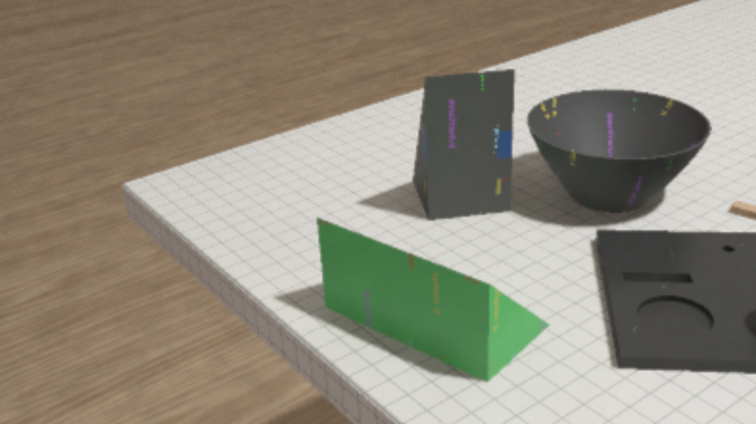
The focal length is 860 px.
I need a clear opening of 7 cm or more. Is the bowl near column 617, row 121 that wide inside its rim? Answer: Yes.
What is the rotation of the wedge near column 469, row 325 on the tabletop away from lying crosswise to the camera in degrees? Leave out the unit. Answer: 40
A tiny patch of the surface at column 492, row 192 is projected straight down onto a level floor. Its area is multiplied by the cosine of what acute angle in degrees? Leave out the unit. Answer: 90
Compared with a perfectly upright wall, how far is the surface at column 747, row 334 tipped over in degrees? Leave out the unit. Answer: 89
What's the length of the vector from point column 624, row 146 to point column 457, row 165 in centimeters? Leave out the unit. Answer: 14
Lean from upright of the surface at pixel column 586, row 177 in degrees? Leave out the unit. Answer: 30
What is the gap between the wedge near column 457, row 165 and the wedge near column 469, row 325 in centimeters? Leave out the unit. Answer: 5
